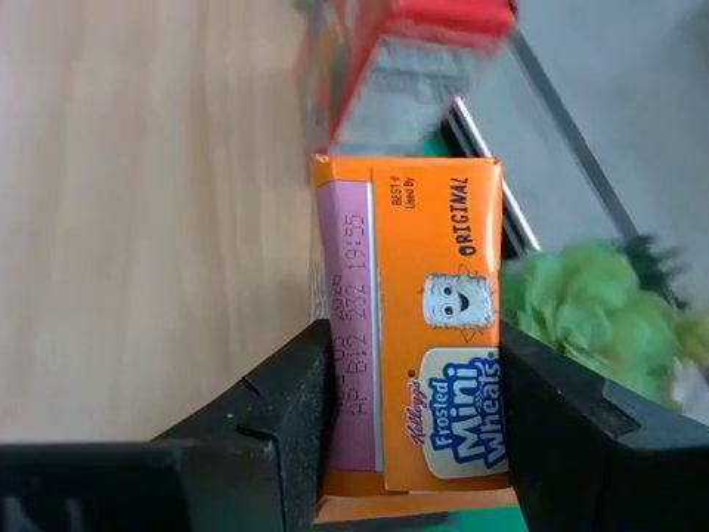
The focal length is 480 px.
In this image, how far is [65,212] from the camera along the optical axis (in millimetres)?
201

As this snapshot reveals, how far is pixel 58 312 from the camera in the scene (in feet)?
0.62

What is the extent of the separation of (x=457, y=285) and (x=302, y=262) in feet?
0.45

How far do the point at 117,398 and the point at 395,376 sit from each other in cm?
14.0

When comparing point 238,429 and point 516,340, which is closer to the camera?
point 238,429

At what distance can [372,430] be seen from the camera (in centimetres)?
8.9

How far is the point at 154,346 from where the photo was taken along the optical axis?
0.20m

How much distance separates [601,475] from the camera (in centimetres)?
6.0

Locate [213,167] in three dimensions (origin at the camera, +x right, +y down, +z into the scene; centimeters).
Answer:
(-6.5, -4.5, 22.4)

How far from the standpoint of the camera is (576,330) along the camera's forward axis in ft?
0.78

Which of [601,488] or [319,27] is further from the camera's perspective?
[319,27]

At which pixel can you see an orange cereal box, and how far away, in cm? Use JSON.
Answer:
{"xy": [415, 319], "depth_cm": 9.1}

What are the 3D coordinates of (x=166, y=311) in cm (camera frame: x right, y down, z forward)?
(-7.7, 1.8, 20.0)

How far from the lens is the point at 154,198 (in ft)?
0.70

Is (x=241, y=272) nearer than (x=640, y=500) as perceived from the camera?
No

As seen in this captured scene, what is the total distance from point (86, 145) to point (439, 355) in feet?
0.63

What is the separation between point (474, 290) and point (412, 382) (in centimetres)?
2.1

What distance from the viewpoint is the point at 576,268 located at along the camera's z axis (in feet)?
0.83
